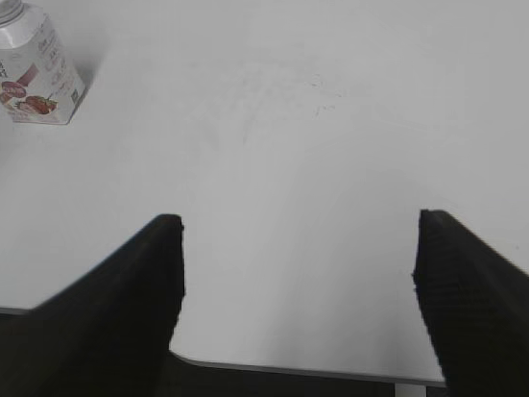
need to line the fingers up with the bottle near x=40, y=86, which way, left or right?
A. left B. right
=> A. left
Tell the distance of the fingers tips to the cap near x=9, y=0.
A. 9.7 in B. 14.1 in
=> B. 14.1 in
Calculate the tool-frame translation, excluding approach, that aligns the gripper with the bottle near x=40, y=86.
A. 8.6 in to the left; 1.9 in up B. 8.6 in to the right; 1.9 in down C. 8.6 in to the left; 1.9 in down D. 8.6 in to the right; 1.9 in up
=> C. 8.6 in to the left; 1.9 in down
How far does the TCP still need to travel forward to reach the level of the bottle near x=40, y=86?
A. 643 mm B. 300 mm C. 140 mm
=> B. 300 mm
